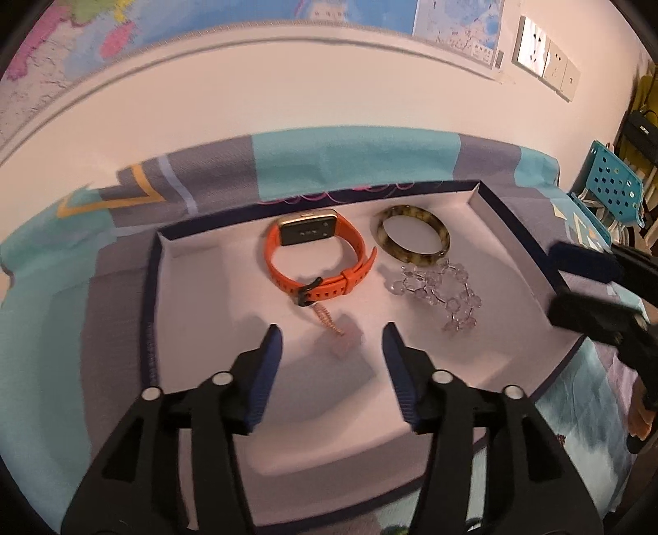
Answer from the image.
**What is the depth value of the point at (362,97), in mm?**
217

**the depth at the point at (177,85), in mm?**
147

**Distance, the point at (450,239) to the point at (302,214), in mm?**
129

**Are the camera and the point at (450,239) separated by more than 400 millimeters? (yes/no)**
no

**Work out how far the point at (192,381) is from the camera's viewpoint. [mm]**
117

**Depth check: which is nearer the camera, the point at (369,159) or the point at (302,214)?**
point at (302,214)

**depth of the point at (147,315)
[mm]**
113

